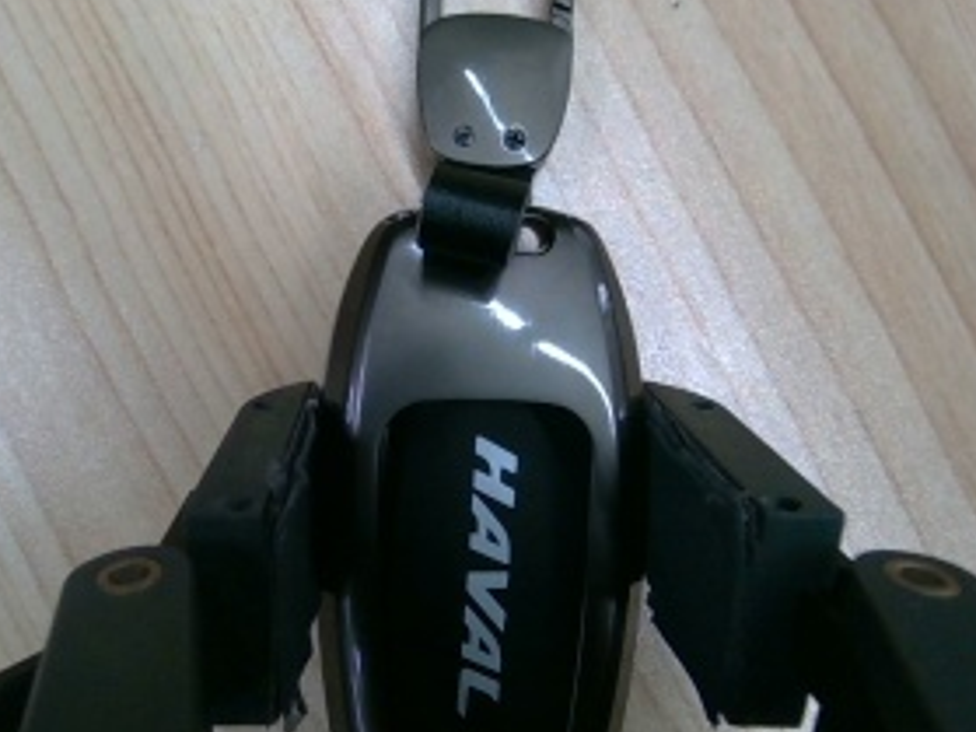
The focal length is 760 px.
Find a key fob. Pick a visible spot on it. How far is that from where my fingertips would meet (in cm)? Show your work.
Where the fingertips would meet: pixel (471, 457), depth ≈ 11.2 cm
Key fob: pixel (481, 380), depth ≈ 8.4 cm
Forward = object depth - fingertip depth = 8.4 - 11.2 = -2.8 cm
Right of the fingertips ≈ -0.1 cm
Down from the fingertips ≈ -1.1 cm
Distance = √(forward² + right² + down²) = √((-2.8)² + (-0.1)² + (-1.1)²) = 3.0 cm
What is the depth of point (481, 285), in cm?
8.5
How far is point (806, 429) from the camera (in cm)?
11.0
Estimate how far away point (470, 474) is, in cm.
8.5
